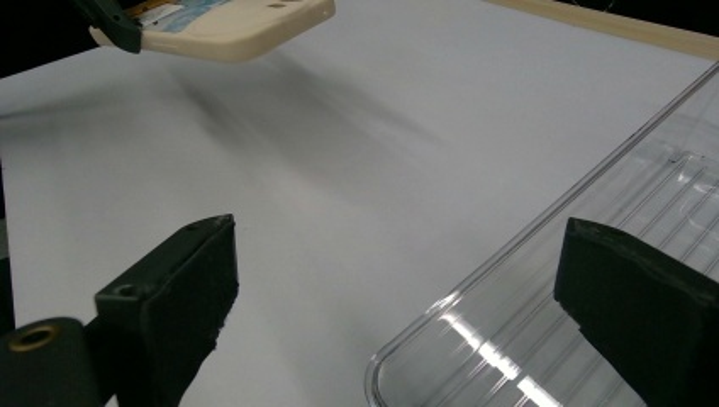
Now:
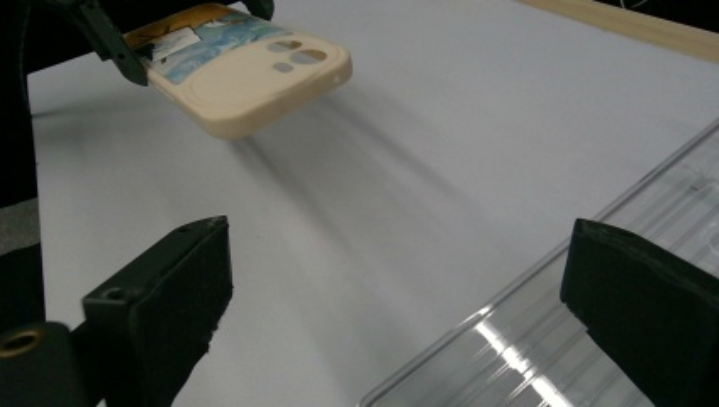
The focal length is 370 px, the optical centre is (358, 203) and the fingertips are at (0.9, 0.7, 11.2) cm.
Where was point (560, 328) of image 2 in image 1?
[537, 320]
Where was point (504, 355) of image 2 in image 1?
[481, 351]
